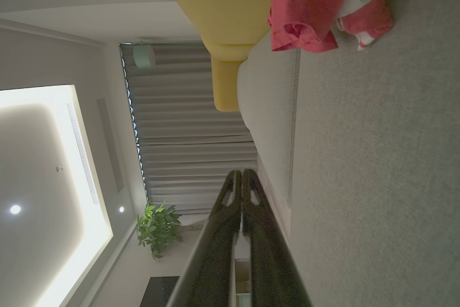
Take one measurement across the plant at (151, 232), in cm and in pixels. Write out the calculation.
Physical size ≈ 69.6 cm
Opposite edges: (139, 244), (175, 213)
Apparent size = √((175 - 139)² + (244 - 213)²) = 48 px
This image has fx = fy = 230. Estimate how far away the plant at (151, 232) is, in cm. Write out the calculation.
Distance = focal length · physical size / apparent size = 230 · 69.6 / 48 = 333.5 cm
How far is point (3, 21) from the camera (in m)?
1.654
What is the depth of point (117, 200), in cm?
366.7
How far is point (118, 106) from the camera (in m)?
3.538
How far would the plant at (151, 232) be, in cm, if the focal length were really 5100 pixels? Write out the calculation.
Distance = focal length · physical size / apparent size = 5100 · 69.6 / 48 = 7395.0 cm
